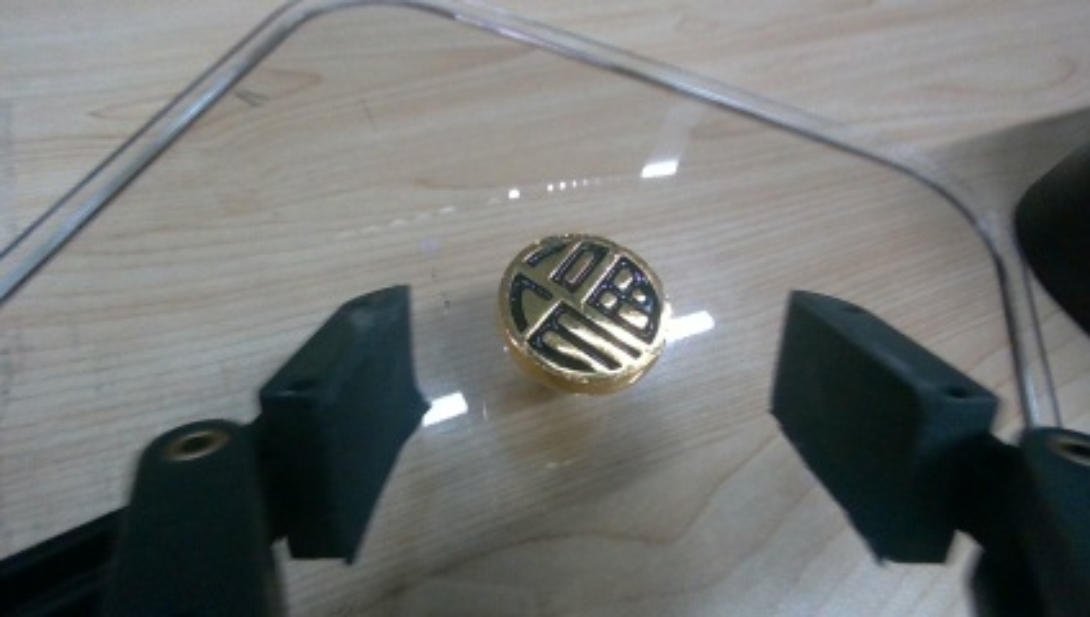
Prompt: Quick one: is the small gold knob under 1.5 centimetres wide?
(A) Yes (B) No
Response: (B)

